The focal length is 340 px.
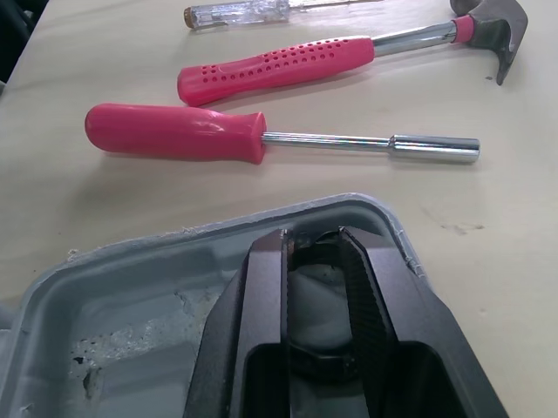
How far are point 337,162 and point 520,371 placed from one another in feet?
0.331

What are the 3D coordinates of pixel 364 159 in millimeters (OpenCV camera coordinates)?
(39, -23, 157)

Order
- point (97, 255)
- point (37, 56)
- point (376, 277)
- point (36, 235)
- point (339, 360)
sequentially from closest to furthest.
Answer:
point (376, 277)
point (339, 360)
point (97, 255)
point (36, 235)
point (37, 56)

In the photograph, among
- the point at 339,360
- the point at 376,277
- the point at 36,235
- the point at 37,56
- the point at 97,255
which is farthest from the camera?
the point at 37,56

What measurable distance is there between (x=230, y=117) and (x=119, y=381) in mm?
112

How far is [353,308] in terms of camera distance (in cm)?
8.3

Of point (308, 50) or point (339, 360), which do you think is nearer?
point (339, 360)

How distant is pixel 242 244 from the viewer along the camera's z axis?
115 mm

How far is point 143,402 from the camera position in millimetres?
101

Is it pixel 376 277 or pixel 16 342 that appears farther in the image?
pixel 16 342

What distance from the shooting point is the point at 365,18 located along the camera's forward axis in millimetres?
233

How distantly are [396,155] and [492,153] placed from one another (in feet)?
0.133

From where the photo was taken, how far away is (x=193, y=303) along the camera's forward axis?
11.7 centimetres

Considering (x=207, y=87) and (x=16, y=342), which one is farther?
(x=207, y=87)

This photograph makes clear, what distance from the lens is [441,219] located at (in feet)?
0.433

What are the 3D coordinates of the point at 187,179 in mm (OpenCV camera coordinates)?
(-45, -14, 167)

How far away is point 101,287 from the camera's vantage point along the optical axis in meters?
0.118

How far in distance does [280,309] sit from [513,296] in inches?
3.52

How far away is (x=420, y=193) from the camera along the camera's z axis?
141 millimetres

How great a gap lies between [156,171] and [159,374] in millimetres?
101

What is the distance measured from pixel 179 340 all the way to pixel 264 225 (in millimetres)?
47

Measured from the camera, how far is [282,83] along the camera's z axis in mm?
187

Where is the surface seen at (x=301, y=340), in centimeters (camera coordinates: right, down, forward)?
(0.6, 3.8, 9.8)
